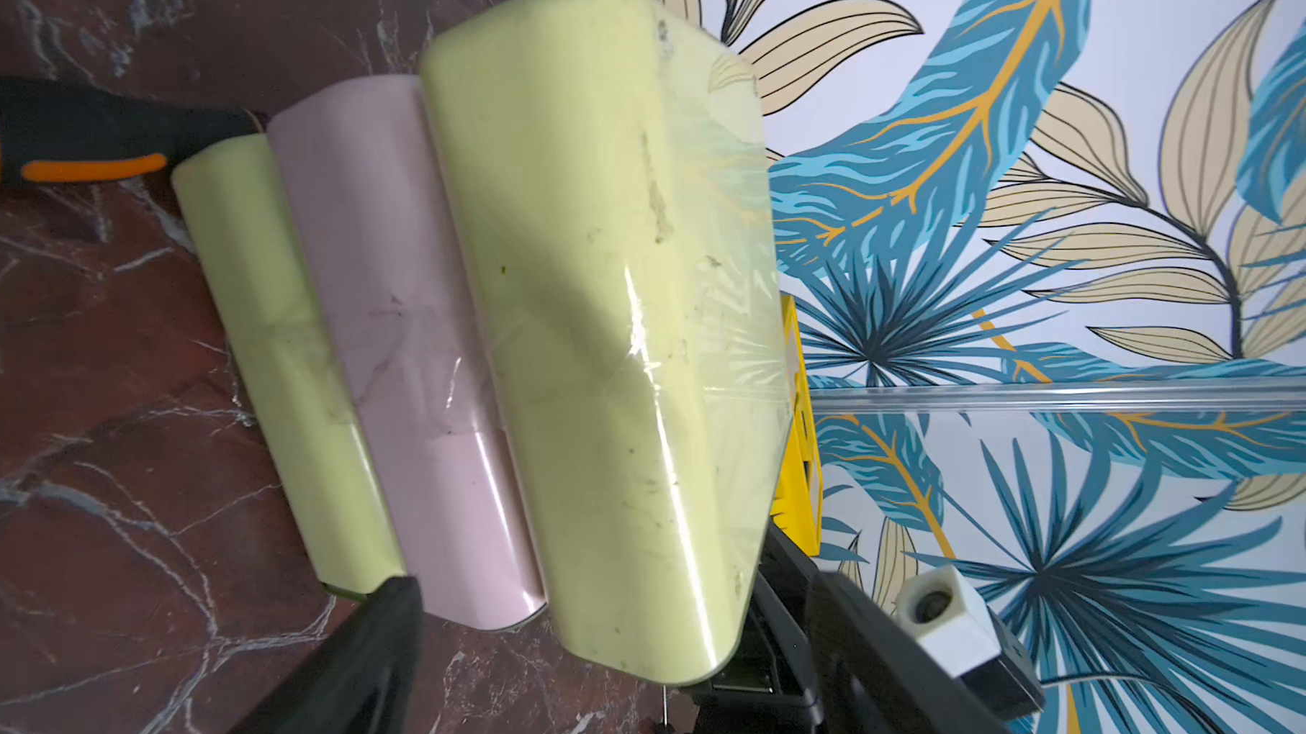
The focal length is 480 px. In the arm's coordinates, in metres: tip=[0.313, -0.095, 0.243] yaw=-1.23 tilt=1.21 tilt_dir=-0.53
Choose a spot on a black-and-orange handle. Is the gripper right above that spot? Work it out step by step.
Black-and-orange handle: at (108, 143)
Going straight down, the gripper lands at: (105, 505)
Error right in the image ≈ -0.027 m
Error up in the image ≈ 0.128 m
Image right, in the arm's axes = (cos(yaw), sin(yaw)) = (cos(-1.23), sin(-1.23)) = (0.334, -0.942)
Image up, in the arm's axes = (-sin(yaw), cos(yaw)) = (0.942, 0.334)
Move = error right × image right + error up × image up = -0.027 × (0.334, -0.942) + 0.128 × (0.942, 0.334) = (0.112, 0.068) m
New position = tip + move = (0.313, -0.095) + (0.112, 0.068) = (0.425, -0.027) m
Distance to move = √(0.112² + 0.068²) = 0.131 m
Lined up (within 0.02 m)? 0.131 ≥ 0.02, so no
